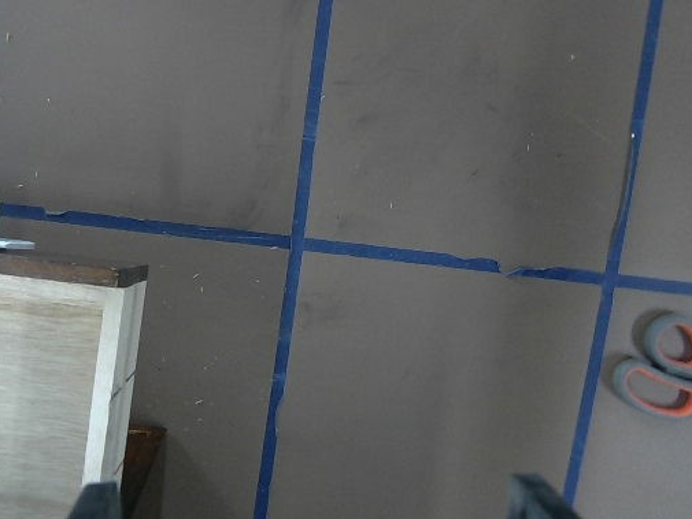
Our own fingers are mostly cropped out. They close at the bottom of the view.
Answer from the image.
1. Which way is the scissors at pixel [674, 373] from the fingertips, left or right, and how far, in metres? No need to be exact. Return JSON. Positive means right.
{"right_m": 0.30}
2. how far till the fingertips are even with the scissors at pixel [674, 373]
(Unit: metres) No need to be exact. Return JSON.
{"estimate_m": 0.33}
